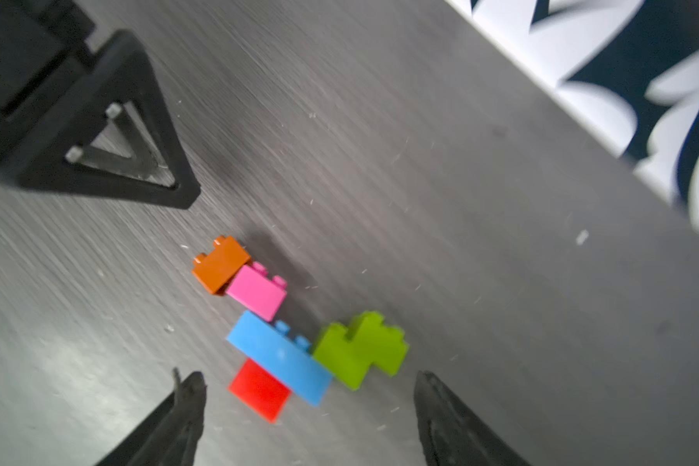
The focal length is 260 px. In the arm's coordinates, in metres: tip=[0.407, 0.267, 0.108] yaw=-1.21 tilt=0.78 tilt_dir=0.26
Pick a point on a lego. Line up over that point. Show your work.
Lego: pixel (257, 292)
Where the gripper would land: (312, 362)
Offset right in the image ≈ -0.034 m
Offset up in the image ≈ 0.036 m
Image right, in the arm's axes = (cos(yaw), sin(yaw)) = (cos(-1.21), sin(-1.21)) = (0.353, -0.936)
Image up, in the arm's axes = (-sin(yaw), cos(yaw)) = (0.936, 0.353)
Move = offset right × image right + offset up × image up = -0.034 × (0.353, -0.936) + 0.036 × (0.936, 0.353) = (0.022, 0.045) m
Target = tip + move = (0.407, 0.267) + (0.022, 0.045) = (0.429, 0.312) m
Distance to move = √(0.022² + 0.045²) = 0.050 m
Lined up before moving (within 0.02 m)? 0.050 ≥ 0.02, so no
